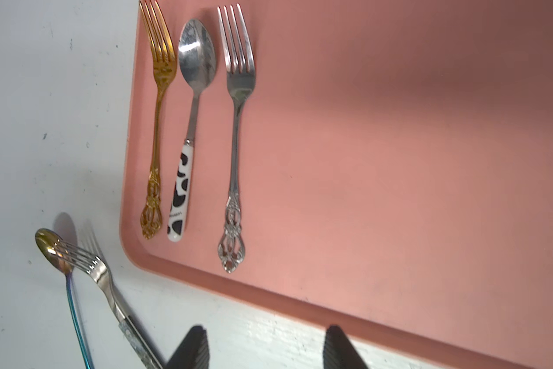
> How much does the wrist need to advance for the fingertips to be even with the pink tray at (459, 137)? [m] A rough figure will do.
approx. 0.13 meters
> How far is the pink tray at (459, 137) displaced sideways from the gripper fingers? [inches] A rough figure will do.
5 inches right
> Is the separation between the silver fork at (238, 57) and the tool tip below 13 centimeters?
no
